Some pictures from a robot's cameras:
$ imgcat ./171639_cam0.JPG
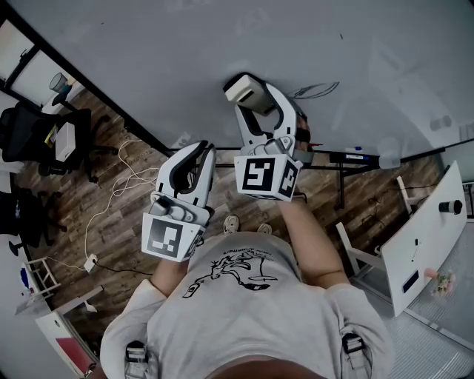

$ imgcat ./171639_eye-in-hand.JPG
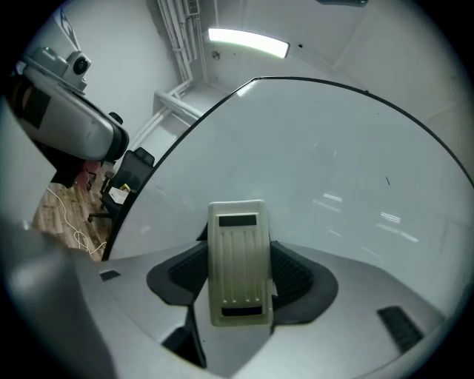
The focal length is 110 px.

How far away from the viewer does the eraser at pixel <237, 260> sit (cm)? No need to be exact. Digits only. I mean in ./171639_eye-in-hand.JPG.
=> 8
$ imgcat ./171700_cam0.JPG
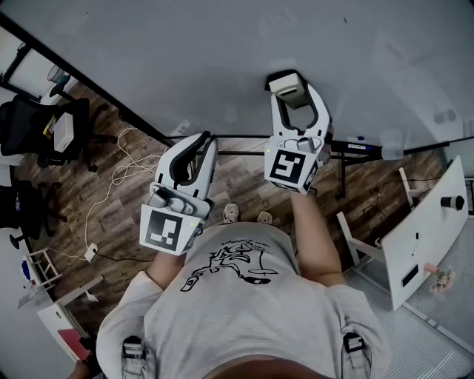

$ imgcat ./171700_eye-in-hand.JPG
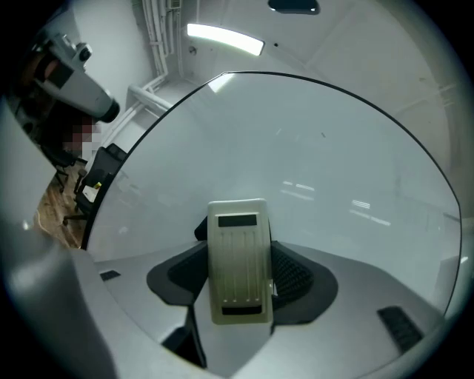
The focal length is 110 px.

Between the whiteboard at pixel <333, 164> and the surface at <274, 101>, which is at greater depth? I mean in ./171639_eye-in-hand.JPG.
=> surface at <274, 101>
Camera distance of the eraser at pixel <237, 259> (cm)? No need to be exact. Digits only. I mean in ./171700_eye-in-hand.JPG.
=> 9
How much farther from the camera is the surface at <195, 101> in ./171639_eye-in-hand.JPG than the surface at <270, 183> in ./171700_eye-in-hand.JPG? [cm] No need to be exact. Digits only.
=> 197
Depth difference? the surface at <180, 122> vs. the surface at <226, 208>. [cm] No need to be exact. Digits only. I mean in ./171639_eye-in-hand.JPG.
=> 207
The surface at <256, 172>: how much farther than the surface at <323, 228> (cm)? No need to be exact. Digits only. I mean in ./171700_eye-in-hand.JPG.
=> 4
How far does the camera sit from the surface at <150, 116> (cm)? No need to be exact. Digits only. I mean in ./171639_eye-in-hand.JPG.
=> 200
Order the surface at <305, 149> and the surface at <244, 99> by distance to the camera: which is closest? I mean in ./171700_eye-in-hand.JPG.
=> surface at <305, 149>
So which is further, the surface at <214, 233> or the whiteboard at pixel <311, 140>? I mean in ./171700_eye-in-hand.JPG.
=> whiteboard at pixel <311, 140>
